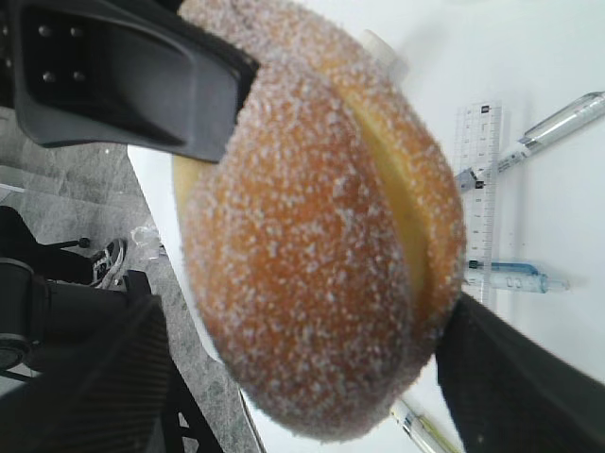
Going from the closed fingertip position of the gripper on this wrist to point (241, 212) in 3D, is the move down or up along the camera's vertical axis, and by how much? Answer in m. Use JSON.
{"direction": "up", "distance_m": 0.025}

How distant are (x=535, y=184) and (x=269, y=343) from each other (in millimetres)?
248

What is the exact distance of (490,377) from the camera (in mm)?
91

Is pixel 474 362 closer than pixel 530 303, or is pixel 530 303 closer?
pixel 474 362

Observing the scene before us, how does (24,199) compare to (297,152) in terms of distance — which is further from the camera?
(24,199)

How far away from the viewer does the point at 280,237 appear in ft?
0.275

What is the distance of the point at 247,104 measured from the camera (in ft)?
0.288

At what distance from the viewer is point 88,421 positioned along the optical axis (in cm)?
7.8

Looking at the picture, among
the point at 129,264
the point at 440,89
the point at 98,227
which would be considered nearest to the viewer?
the point at 440,89

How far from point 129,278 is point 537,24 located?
1.641 ft

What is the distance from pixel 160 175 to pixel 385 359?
0.595 m

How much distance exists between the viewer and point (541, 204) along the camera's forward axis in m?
0.277

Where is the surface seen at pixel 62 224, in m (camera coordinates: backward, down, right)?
(-2.659, 0.089, -1.374)

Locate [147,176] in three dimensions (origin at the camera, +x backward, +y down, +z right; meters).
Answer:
(-0.665, -0.045, -0.224)

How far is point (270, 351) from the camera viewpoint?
0.281ft

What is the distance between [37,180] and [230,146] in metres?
3.550

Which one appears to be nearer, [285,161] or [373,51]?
[285,161]

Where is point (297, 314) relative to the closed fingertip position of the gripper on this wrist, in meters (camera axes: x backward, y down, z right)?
(0.037, -0.006, 0.000)

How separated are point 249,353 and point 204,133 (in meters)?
0.044

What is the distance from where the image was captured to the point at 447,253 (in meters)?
0.094

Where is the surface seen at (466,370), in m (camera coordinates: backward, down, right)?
(-0.101, 0.035, 0.035)

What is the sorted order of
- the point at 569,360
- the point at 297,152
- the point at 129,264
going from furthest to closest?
the point at 129,264, the point at 569,360, the point at 297,152

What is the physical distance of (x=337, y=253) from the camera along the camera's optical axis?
8.3cm

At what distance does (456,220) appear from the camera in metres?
0.094

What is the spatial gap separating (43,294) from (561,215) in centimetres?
47.1

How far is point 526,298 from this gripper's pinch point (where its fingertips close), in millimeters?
200

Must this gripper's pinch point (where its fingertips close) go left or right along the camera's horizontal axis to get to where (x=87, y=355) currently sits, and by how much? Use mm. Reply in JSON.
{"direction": "left", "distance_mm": 39}
